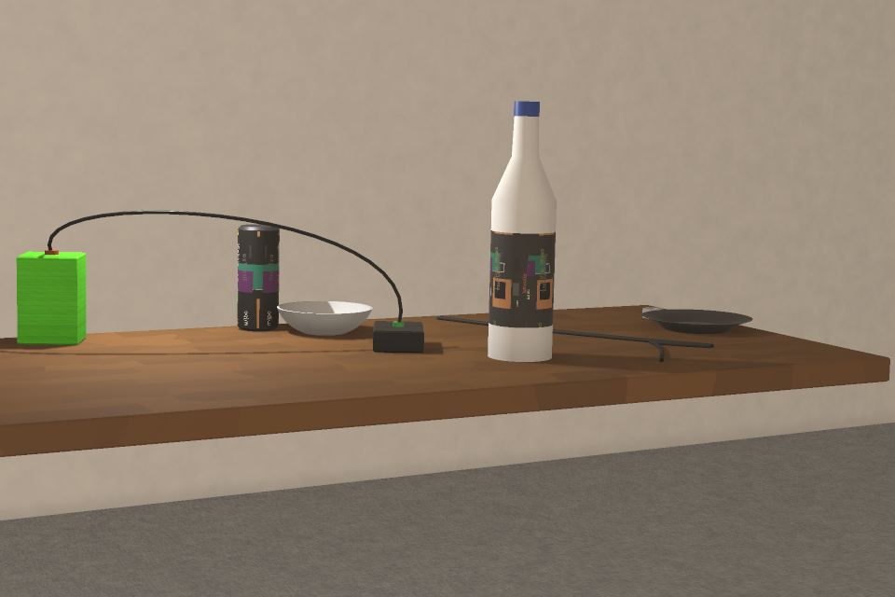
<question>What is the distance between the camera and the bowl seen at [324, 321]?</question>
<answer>~2.04 m</answer>
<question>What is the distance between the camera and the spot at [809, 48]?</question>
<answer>~5.31 m</answer>
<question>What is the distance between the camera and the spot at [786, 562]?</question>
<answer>~3.96 m</answer>
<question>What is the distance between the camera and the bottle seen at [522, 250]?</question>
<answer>~1.88 m</answer>
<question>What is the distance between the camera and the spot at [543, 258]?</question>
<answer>~1.89 m</answer>
